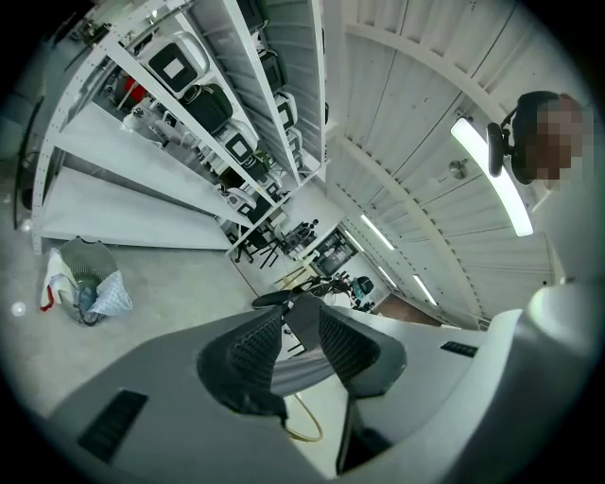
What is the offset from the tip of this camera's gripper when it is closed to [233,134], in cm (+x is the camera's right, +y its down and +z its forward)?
(-49.0, -79.0, 70.3)

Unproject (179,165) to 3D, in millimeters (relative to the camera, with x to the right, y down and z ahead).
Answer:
(-1101, -663, 964)

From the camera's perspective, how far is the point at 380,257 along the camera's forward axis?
16.415 feet

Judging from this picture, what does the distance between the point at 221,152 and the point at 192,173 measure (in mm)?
729

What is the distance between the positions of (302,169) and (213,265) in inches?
66.41

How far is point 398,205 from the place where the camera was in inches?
104.87

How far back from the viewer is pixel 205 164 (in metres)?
3.32

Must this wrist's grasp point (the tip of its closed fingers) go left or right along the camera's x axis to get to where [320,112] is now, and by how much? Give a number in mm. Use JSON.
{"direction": "right", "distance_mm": 157}

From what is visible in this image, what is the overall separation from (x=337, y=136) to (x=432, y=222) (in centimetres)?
240.9

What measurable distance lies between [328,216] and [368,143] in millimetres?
3153

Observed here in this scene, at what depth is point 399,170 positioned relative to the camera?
1999mm

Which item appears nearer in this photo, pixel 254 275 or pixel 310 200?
pixel 254 275

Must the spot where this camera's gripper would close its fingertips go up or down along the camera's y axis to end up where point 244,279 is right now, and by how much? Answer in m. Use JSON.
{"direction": "down", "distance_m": 0.510}

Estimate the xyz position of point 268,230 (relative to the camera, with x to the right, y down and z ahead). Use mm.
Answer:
(-594, -169, 2542)

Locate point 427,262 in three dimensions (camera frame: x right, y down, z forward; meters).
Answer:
(3.192, 0.580, 2.916)

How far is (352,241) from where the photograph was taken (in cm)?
511.2

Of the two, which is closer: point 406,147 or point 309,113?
point 309,113

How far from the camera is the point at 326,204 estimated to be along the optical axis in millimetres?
5179

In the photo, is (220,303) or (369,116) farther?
(369,116)

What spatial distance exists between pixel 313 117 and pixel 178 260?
188.2 cm

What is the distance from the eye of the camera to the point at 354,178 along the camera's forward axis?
339.8 centimetres

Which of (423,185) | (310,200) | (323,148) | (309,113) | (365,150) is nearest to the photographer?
(309,113)

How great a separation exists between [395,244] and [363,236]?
1277 millimetres

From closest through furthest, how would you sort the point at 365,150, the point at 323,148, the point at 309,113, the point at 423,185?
the point at 309,113
the point at 323,148
the point at 423,185
the point at 365,150

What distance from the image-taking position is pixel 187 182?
945 mm

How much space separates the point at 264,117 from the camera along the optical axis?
2.988ft

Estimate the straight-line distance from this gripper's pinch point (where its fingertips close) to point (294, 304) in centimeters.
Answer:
118.0
